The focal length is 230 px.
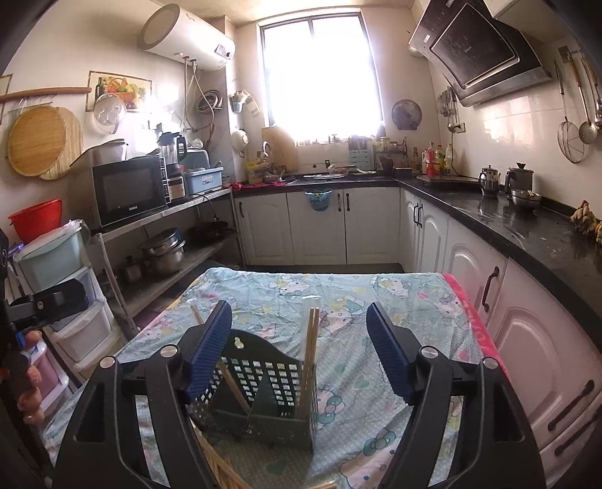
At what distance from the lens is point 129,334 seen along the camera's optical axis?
0.78 metres

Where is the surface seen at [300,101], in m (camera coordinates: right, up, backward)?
(0.015, 1.412, -1.916)

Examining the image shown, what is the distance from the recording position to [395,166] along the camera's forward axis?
1.75 m

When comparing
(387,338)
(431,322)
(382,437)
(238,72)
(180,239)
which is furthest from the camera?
(238,72)

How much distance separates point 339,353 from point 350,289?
217mm

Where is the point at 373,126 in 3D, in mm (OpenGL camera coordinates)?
(683, 1117, -1842)

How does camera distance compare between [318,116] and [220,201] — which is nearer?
[220,201]

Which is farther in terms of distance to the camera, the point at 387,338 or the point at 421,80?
the point at 421,80

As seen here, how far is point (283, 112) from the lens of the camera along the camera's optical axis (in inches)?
78.31

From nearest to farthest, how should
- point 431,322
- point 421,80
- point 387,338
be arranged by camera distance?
point 387,338 < point 431,322 < point 421,80

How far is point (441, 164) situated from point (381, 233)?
0.74m

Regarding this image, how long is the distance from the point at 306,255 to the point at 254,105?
1.53 metres

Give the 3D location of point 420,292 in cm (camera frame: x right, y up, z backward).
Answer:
(29.4, -11.0, -50.0)

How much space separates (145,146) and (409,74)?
7.422ft

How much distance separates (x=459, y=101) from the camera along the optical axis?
101.3 centimetres

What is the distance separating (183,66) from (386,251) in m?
2.29

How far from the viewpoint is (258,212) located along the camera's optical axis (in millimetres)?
1721

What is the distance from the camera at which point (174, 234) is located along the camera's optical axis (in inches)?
44.55

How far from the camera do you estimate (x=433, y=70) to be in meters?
1.35

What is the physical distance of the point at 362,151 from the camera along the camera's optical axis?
1.87 meters

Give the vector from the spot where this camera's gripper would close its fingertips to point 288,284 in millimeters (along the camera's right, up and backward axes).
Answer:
(-30, -65, -495)

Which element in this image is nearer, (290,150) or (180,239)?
(180,239)

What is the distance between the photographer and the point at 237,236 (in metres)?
1.75

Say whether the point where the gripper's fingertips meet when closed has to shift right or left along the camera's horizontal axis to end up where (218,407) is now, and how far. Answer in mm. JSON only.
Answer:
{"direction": "left", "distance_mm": 91}

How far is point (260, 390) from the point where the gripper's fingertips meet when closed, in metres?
0.16

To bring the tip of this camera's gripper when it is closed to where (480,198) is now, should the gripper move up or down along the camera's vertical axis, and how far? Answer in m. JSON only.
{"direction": "up", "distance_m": 0.235}

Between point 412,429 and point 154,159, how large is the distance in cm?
120.4
